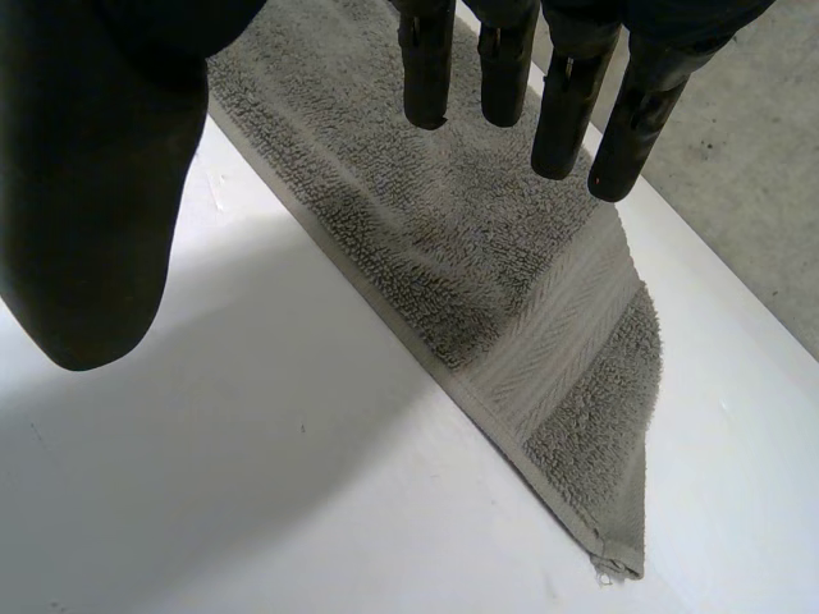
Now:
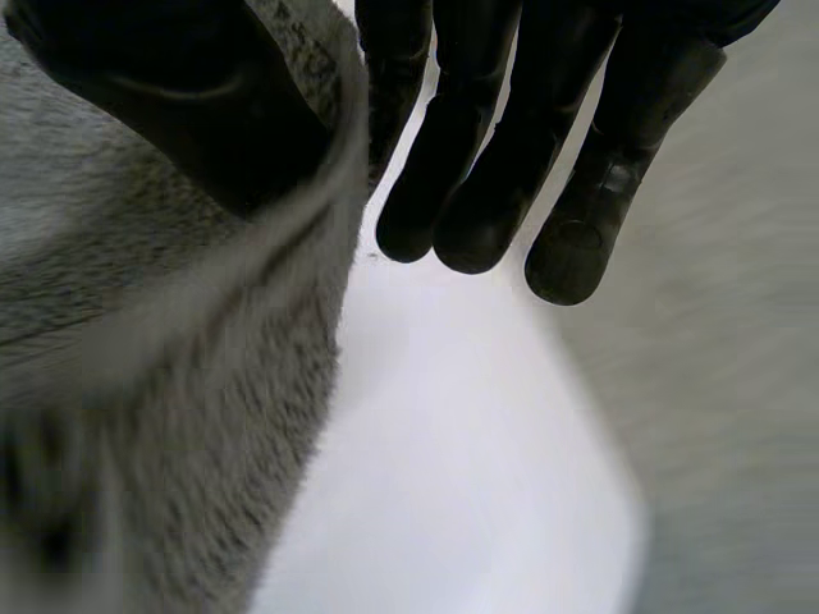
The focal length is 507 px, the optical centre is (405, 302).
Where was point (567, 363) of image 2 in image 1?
[786, 316]
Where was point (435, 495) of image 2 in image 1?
[764, 430]
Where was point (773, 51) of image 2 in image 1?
out of view
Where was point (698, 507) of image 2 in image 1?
out of view
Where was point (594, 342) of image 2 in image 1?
[815, 286]
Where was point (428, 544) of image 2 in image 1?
[785, 474]
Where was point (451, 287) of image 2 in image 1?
[670, 250]
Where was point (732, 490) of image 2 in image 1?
out of view
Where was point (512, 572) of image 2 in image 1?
out of view
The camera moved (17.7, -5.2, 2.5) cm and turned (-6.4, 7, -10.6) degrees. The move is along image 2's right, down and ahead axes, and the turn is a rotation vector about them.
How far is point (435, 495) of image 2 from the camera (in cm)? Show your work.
Match in image 1: (764, 430)
Lens distortion: small
Without the rotation = (764, 430) rotated by (6.4, -7, 10.6) degrees = (649, 417)
Shift in x = 649 - 435 = 214 px
Pixels from centre = 649 - 405 = 244 px
Depth = (focal length × move right - pixels from centre × move ahead) / shift = (507 × 17.7 - 244 × 2.5) / 214 = (8973.9 - 610) / 214 = 8363.9 / 214 = 39.1 cm
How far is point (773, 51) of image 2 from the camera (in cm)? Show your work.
Match in image 1: out of view, so can't triangulate
Depth by eye ≈ 45.5 cm
